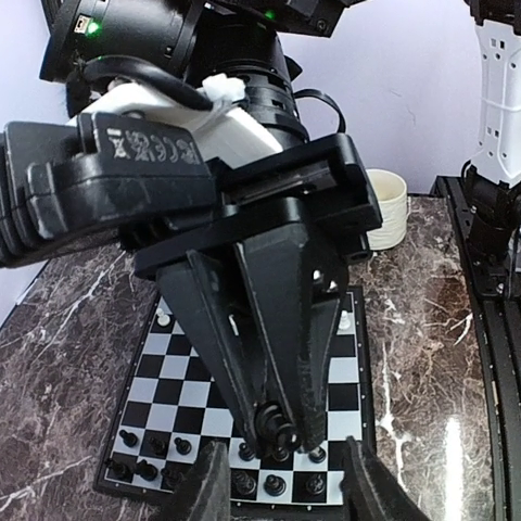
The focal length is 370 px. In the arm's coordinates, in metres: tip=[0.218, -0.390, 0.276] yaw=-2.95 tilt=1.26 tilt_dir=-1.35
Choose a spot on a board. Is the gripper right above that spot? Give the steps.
Board: pixel (172, 401)
Where the gripper would land: below the picture
Gap right in the picture ≈ -0.147 m
Gap up in the picture ≈ 0.147 m
Picture right, in the arm's axes = (cos(yaw), sin(yaw)) = (cos(-2.95), sin(-2.95)) = (-0.982, -0.190)
Picture up, in the arm's axes = (-sin(yaw), cos(yaw)) = (0.190, -0.982)
Move = gap right · picture right + gap up · picture up = -0.147 · (-0.982, -0.190) + 0.147 · (0.190, -0.982) = (0.172, -0.116) m
Target = tip + move = (0.218, -0.390) + (0.172, -0.116) = (0.390, -0.506) m
Length of the move = √(0.172² + (-0.116)²) = 0.207 m
Lined up (within 0.02 m)? 0.207 ≥ 0.02, so no
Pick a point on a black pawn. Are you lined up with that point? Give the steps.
Black pawn: pixel (130, 439)
Where the gripper would land: below the picture
Gap right in the picture ≈ -0.185 m
Gap up in the picture ≈ 0.097 m
Picture right, in the arm's axes = (cos(yaw), sin(yaw)) = (cos(-2.95), sin(-2.95)) = (-0.982, -0.190)
Picture up, in the arm's axes = (-sin(yaw), cos(yaw)) = (0.190, -0.982)
Move = gap right · picture right + gap up · picture up = -0.185 · (-0.982, -0.190) + 0.097 · (0.190, -0.982) = (0.200, -0.060) m
Target = tip + move = (0.218, -0.390) + (0.200, -0.060) = (0.418, -0.450) m
Length of the move = √(0.200² + (-0.060)²) = 0.209 m
Lined up (within 0.02 m)? 0.209 ≥ 0.02, so no
